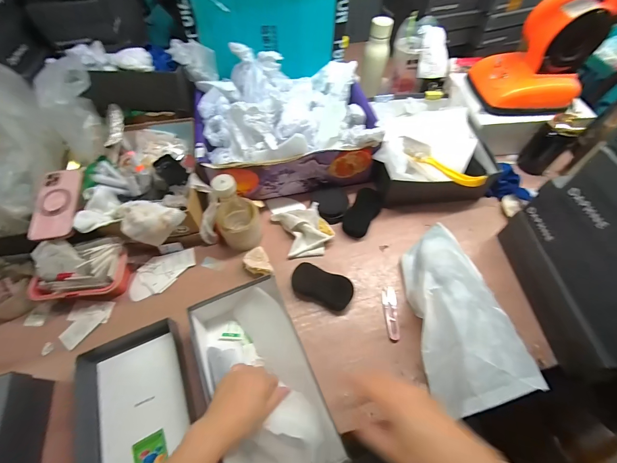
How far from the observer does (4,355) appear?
532mm

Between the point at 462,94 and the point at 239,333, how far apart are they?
77.3 cm

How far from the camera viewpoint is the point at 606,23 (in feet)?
1.917

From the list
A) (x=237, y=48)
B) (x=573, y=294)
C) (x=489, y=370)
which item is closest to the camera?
(x=489, y=370)

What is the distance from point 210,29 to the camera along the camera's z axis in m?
0.633

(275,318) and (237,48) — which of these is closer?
(275,318)

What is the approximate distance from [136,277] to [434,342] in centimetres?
58.5

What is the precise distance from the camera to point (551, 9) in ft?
1.970

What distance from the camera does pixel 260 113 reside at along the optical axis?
22.96 inches

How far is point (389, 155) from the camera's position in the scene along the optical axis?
614mm

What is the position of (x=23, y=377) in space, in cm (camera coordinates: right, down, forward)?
(-44.7, 22.8, 44.9)

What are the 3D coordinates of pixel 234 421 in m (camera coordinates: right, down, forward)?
(-0.095, 0.244, 0.369)

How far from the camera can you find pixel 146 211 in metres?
0.541

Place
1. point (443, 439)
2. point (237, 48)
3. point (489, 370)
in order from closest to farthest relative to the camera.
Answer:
point (443, 439)
point (489, 370)
point (237, 48)

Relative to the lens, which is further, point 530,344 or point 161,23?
point 161,23

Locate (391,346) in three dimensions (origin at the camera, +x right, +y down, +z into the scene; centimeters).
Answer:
(15.4, 21.4, 53.3)

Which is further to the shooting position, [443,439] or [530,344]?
[530,344]

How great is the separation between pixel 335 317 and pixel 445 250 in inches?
9.87

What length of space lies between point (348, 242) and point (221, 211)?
0.932 ft

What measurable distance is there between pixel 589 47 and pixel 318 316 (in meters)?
0.816

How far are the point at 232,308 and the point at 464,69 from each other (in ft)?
2.977

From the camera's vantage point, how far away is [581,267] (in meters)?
0.460

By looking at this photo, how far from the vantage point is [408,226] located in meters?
0.682
